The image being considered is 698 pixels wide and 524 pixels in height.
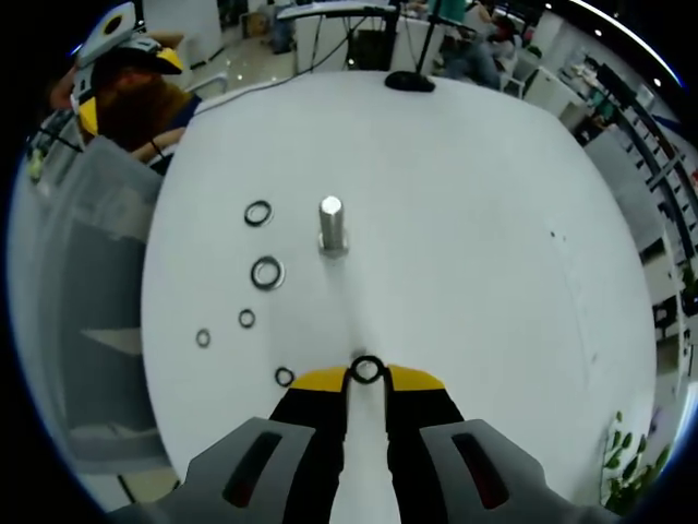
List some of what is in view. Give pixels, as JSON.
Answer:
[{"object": "small dark metal washer", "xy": [357, 370]}]

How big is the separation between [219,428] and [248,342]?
0.332ft

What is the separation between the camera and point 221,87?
80.2 cm

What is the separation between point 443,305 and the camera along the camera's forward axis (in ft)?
0.71

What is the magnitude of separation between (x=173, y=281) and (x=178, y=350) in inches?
3.15

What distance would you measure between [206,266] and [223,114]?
327 mm

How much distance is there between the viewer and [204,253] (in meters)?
0.22

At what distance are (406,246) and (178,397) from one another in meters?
0.30

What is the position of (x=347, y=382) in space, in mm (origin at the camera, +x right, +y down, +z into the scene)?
(-4, 49, 89)

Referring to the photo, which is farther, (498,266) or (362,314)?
(498,266)

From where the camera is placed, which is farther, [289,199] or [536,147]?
[536,147]

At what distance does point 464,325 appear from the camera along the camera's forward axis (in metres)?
0.21

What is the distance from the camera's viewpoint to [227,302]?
0.20 meters

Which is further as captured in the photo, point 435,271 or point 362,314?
point 435,271

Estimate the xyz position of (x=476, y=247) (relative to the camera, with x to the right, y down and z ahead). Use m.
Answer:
(0.137, -0.021, 0.243)

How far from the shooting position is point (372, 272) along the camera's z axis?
224 mm

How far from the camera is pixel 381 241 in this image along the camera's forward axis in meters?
0.24

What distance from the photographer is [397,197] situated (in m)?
0.26
